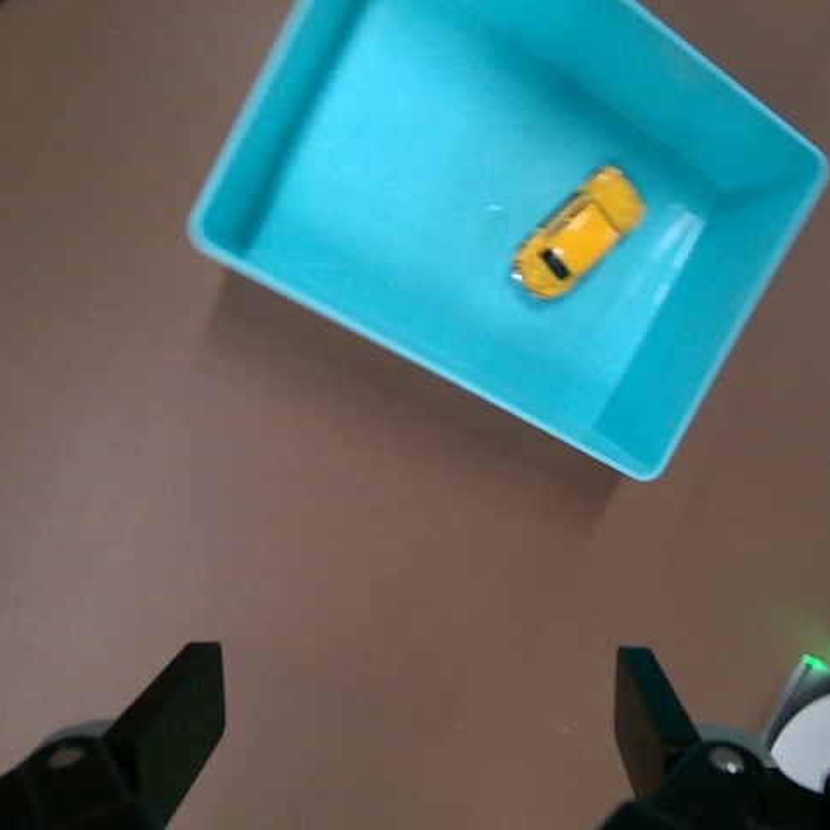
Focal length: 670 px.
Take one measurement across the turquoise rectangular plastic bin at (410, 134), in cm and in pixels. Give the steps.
Real span ~ 32.5 cm
Edge pixels: (272, 52), (754, 302)
Apparent span = sqrt((754 - 272)**2 + (302 - 52)**2) = 543 px
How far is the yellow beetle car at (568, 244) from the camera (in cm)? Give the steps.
Real span ~ 10.8 cm
Edge pixels: (526, 287), (630, 183)
Apparent span = sqrt((630 - 526)**2 + (287 - 183)**2) = 147 px
Distance = focal length * real span / apparent span = 670 * 10.8 / 147 = 49.2 cm
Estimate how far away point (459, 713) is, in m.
0.558
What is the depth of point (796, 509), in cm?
59.9
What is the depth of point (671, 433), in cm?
46.1
